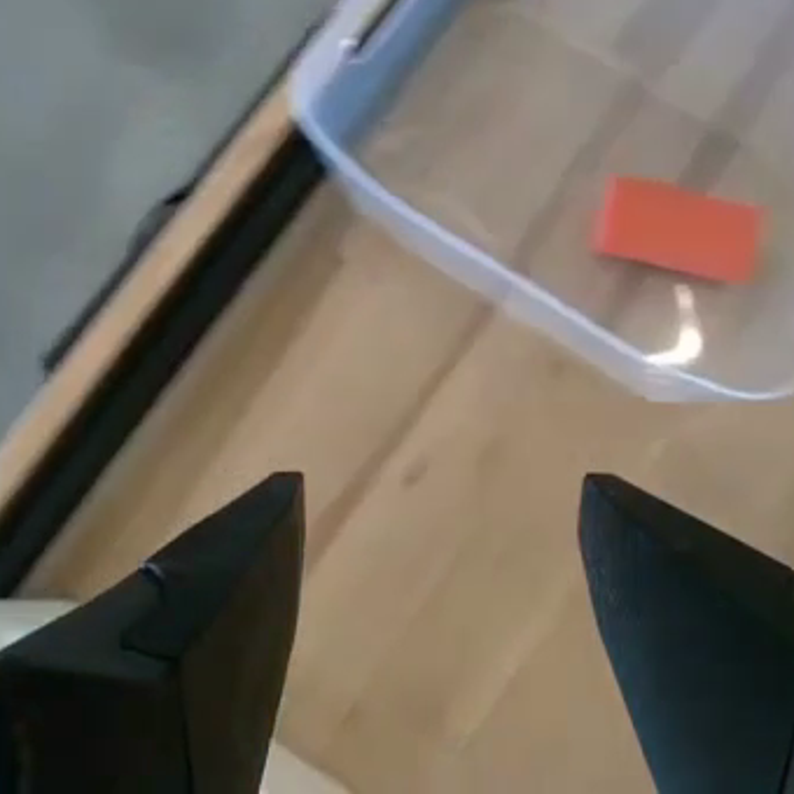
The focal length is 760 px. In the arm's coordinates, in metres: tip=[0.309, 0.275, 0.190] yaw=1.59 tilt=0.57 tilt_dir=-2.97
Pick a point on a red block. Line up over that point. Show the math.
Red block: pixel (678, 227)
Spot straight below the gripper: (460, 532)
Error right in the picture ≈ 0.090 m
Error up in the picture ≈ 0.119 m
Picture right, in the arm's axes = (cos(yaw), sin(yaw)) = (cos(1.59), sin(1.59)) = (-0.019, 1.000)
Picture up, in the arm's axes = (-sin(yaw), cos(yaw)) = (-1.000, -0.019)
Move = error right × picture right + error up × picture up = 0.090 × (-0.019, 1.000) + 0.119 × (-1.000, -0.019) = (-0.121, 0.088) m
New position = tip + move = (0.309, 0.275) + (-0.121, 0.088) = (0.188, 0.363) m
Distance to move = √((-0.121)² + 0.088²) = 0.150 m
Lined up to begin with (within 0.02 m)? 0.150 ≥ 0.02, so no
